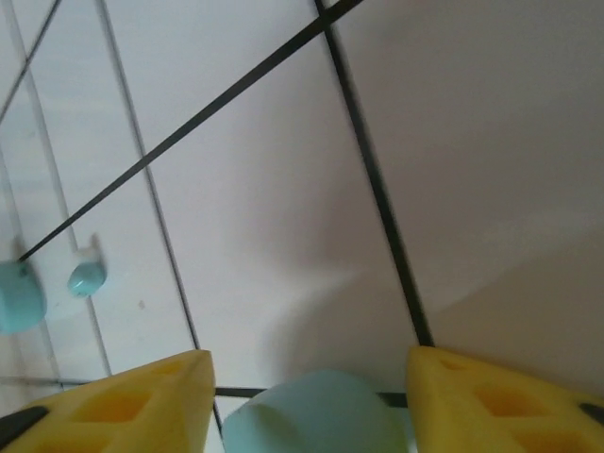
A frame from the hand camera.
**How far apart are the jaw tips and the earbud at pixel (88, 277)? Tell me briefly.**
14.9 cm from the fingertips.

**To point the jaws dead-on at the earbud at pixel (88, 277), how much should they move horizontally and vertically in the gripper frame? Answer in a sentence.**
Move the gripper 11.3 cm to the left and 3.5 cm down.

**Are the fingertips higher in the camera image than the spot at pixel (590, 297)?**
No.

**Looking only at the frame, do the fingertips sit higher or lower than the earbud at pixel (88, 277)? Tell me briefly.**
In the frame, the fingertips appear lower than the earbud at pixel (88, 277).

